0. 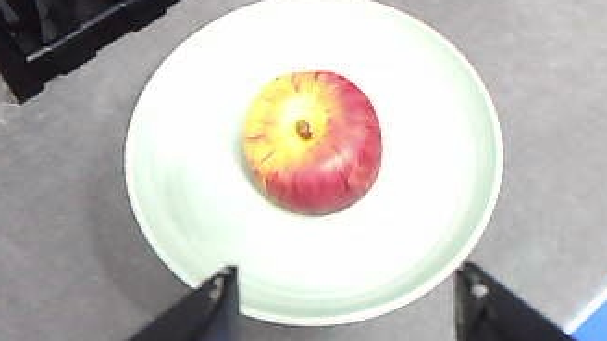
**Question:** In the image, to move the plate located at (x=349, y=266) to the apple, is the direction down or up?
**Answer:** up

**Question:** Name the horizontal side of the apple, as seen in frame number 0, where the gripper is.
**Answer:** right

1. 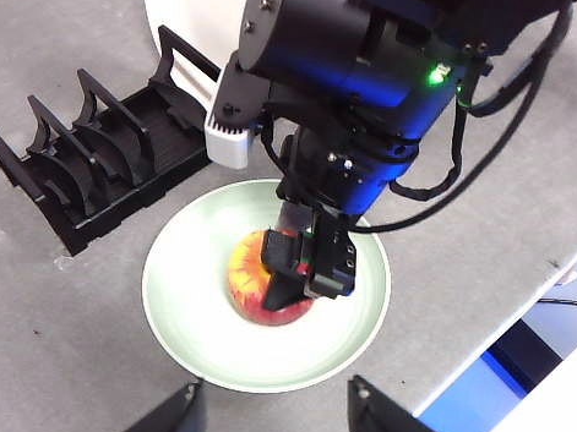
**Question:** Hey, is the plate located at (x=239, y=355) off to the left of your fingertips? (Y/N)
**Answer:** Y.

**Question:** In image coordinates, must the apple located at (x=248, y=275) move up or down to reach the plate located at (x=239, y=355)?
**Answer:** down

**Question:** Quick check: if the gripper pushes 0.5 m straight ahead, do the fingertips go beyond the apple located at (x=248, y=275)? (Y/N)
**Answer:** Y.

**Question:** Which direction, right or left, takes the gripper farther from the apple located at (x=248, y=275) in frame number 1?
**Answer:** right

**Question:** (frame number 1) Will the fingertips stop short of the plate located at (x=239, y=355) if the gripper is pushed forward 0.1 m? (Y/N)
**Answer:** Y.

